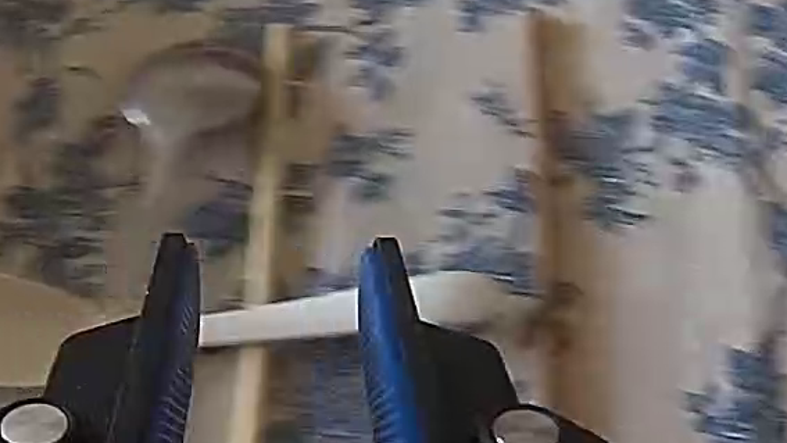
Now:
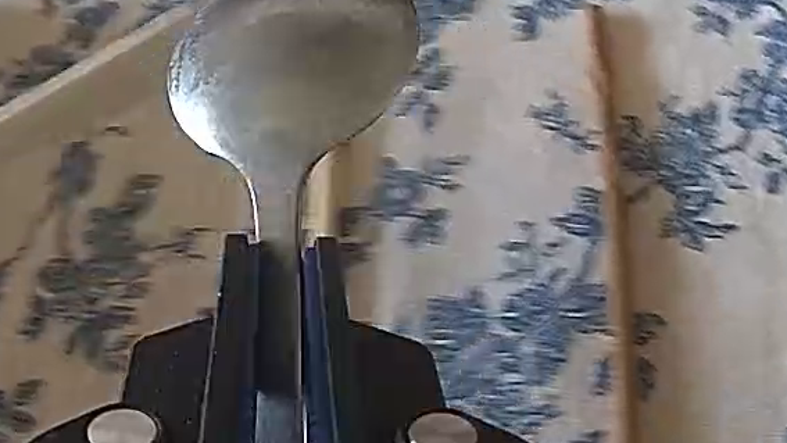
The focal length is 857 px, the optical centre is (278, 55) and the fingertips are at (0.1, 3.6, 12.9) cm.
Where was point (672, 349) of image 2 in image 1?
[588, 315]
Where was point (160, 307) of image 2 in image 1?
[122, 243]
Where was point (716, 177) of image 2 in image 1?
[632, 172]
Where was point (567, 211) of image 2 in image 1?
[499, 188]
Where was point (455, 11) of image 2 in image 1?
out of view
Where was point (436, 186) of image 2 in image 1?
[384, 153]
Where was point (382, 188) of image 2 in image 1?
[332, 150]
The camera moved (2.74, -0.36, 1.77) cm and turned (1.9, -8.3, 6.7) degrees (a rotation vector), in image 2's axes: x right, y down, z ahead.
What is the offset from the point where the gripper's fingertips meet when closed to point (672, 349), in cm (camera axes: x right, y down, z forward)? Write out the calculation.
In image 1: (588, 315)
Lens distortion: too large to triangulate
Depth by eye ≈ 16.8 cm
Right of the camera ≈ 8.8 cm
Down from the camera ≈ 6.5 cm
Offset = (right, down, depth) - fingertips = (8.8, 6.5, 16.8) - (0.1, 3.6, 12.9) = (8.7, 2.9, 3.9) cm
If I closed now, would that point be between the fingertips? no
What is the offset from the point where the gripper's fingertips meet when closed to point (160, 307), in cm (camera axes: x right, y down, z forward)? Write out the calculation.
In image 1: (122, 243)
Lens distortion: small
Without the rotation = (122, 243) rotated by (-1.9, 8.3, -6.7) degrees = (271, 280)
Parallax in x = 271 - 160 = 111 px
Pixels from centre = 271 - 278 = -7 px
Depth = (focal length · move right - pixels from centre · move ahead) / parallax = (857 · 2.74 - (-7) · 1.77) / 111 = (2348.18 - (-12.39)) / 111 = 2360.57 / 111 = 21.3 cm
Right of the camera ≈ -3.1 cm
Down from the camera ≈ 6.5 cm
Offset = (right, down, depth) - fingertips = (-3.1, 6.5, 21.3) - (0.1, 3.6, 12.9) = (-3.2, 2.9, 8.4) cm
If I closed now, would that point be between the fingertips? no
